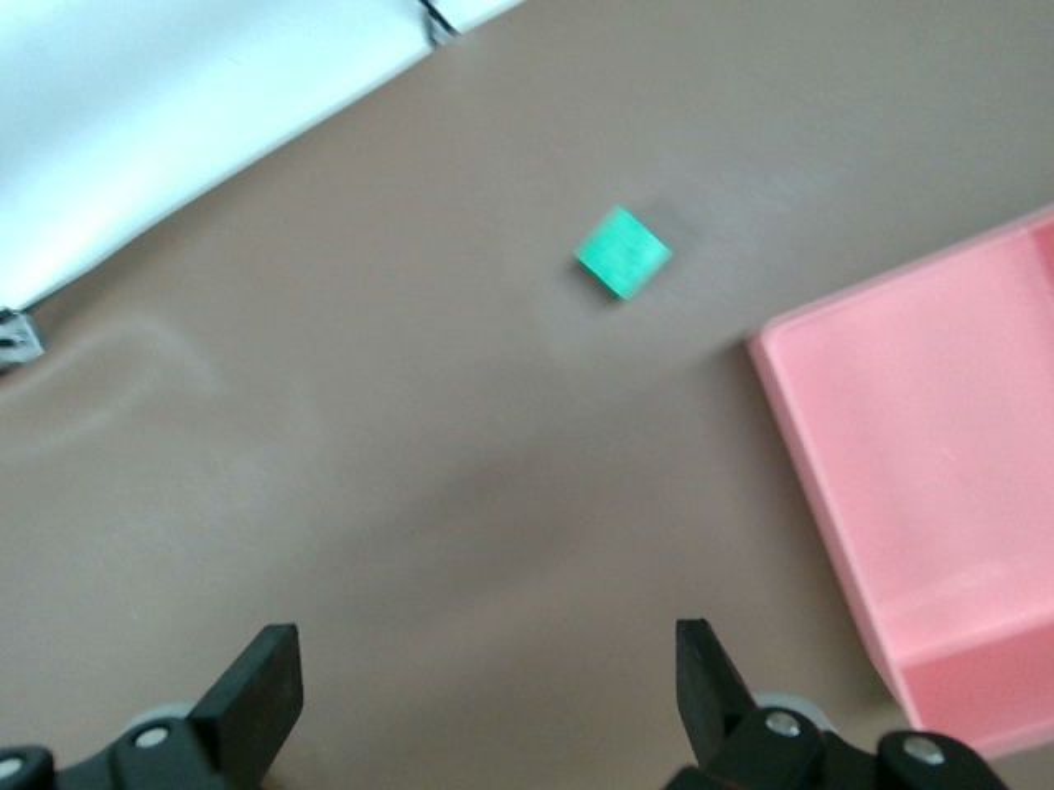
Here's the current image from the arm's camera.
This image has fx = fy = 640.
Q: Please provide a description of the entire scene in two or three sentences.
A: A small green block rests on a plain brownish-grey surface, with a pink open container extending past the right edge of the view. Two black gripper fingers with metal fasteners enter from the bottom, and a bright, pale blue-white object with a straight edge occupies the upper left corner.
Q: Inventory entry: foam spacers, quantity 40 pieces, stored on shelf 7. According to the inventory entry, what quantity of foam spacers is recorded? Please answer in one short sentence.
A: The recorded quantity is 40 pieces.
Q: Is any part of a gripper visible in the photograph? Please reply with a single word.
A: Yes
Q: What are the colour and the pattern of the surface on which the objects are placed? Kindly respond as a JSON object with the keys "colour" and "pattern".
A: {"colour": "brownish-grey", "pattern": "plain"}
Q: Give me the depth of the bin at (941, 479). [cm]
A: 50.2 cm
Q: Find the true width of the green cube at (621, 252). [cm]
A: 5.4 cm
